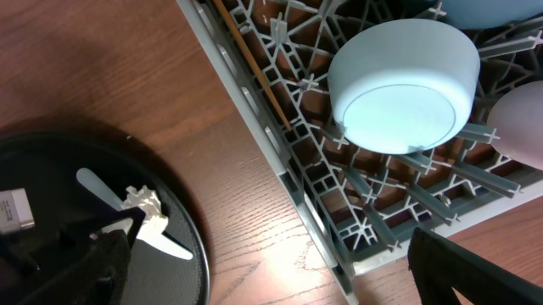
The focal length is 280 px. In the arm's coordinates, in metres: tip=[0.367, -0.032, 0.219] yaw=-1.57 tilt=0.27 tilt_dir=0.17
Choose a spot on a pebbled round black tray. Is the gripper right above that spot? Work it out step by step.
Pebbled round black tray: pixel (44, 157)
Where the gripper would land: (277, 168)
Offset right in the picture ~ -0.288 m
Offset up in the picture ~ -0.011 m (as if seen from straight overhead; perspective puts the point's pixel above the landing spot)
Picture right, in the arm's axes = (cos(yaw), sin(yaw)) = (cos(-1.57), sin(-1.57)) = (0.001, -1.000)
Picture up, in the arm's axes = (-sin(yaw), cos(yaw)) = (1.000, 0.001)
Move = offset right * picture right + offset up * picture up = -0.288 * (0.001, -1.000) + (-0.011) * (1.000, 0.001) = (-0.011, 0.288) m
Target = tip + move = (0.367, -0.032) + (-0.011, 0.288) = (0.356, 0.256) m
Distance to move = sqrt((-0.011)**2 + 0.288**2) = 0.288 m
Lined up (within 0.02 m)? 0.288 >= 0.02, so no
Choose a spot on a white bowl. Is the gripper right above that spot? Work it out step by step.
White bowl: pixel (404, 69)
Where the gripper would land: (277, 168)
Offset right in the picture ~ 0.086 m
Offset up in the picture ~ 0.075 m
Picture right, in the arm's axes = (cos(yaw), sin(yaw)) = (cos(-1.57), sin(-1.57)) = (0.001, -1.000)
Picture up, in the arm's axes = (-sin(yaw), cos(yaw)) = (1.000, 0.001)
Move = offset right * picture right + offset up * picture up = 0.086 * (0.001, -1.000) + 0.075 * (1.000, 0.001) = (0.075, -0.086) m
Target = tip + move = (0.367, -0.032) + (0.075, -0.086) = (0.442, -0.118) m
Distance to move = sqrt(0.075**2 + (-0.086)**2) = 0.114 m
Lined up (within 0.02 m)? 0.114 >= 0.02, so no
